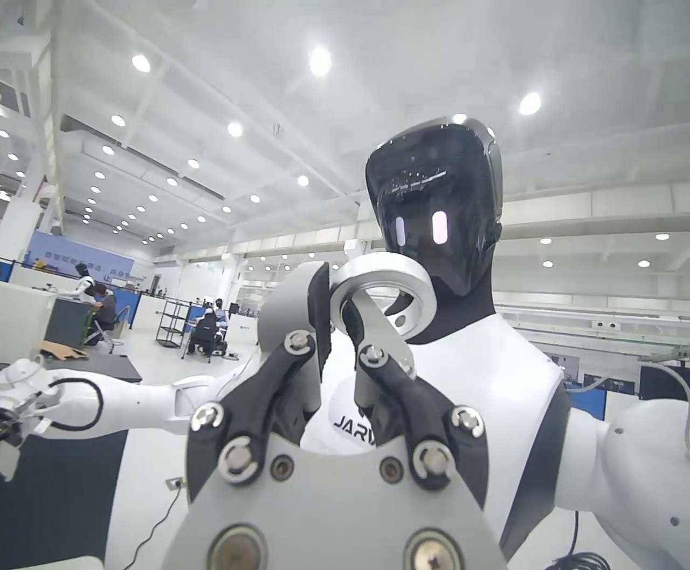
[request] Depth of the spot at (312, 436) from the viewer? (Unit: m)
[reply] 0.28 m
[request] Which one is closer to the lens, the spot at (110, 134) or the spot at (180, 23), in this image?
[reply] the spot at (180, 23)
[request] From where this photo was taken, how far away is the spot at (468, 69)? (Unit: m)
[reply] 3.44 m
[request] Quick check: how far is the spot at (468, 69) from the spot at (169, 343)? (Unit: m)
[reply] 6.92 m
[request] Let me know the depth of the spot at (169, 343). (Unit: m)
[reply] 5.09 m
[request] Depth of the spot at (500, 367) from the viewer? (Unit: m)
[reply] 0.25 m
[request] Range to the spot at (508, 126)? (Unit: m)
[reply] 4.02 m
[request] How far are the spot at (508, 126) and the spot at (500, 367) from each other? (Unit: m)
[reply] 5.35 m
